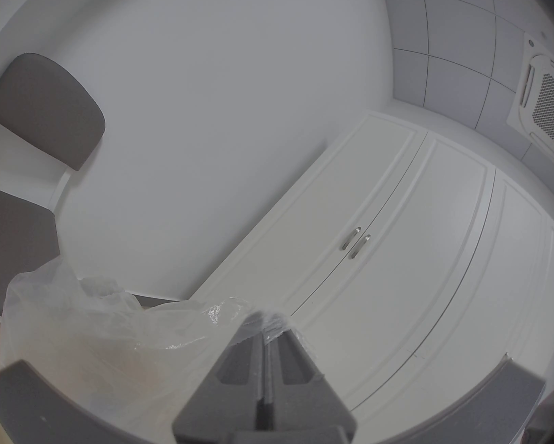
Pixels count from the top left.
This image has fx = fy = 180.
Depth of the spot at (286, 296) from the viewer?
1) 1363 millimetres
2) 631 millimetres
2
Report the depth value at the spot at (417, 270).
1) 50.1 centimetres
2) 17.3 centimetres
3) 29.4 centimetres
1
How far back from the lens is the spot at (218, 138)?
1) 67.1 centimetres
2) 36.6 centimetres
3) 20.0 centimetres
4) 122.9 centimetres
1
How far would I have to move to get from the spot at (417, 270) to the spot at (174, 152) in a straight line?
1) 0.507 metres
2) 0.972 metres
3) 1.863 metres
2
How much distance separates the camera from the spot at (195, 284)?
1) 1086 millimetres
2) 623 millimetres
1
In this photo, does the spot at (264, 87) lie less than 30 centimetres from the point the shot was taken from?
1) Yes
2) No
2
